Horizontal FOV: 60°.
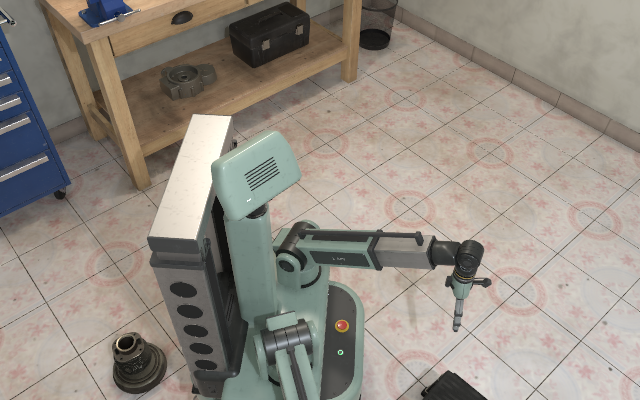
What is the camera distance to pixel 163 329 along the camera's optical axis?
2.182 metres

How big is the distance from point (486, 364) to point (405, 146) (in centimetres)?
123.2

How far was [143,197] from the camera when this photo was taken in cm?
265.7

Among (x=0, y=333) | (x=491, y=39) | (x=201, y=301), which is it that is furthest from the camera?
(x=491, y=39)

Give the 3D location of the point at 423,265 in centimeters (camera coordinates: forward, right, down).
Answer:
(153.7, 28.4, 18.0)

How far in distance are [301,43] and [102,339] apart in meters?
1.826

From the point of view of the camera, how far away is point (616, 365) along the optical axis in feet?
6.875

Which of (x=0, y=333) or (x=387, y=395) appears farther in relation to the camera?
(x=0, y=333)

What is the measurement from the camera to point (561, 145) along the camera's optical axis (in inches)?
115.64

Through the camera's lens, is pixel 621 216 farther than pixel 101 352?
Yes

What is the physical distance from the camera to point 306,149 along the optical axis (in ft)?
9.508

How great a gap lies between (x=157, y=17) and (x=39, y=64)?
819 mm

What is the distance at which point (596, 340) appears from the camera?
2165mm

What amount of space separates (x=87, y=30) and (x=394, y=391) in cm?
170.6

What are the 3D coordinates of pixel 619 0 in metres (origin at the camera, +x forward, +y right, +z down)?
(2.619, 1.401, -0.933)

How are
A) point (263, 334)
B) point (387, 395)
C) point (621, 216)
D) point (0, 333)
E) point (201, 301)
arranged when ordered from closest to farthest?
point (201, 301), point (263, 334), point (387, 395), point (0, 333), point (621, 216)

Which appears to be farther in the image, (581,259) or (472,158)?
(472,158)

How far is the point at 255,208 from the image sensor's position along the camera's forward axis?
1.283 meters

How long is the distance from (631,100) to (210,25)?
2.248m

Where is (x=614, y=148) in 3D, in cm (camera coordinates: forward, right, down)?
(292.5, 153.9, -26.9)

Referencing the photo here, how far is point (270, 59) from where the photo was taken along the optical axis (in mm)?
2996

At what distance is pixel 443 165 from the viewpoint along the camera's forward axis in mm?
2826

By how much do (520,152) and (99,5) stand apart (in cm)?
208.3
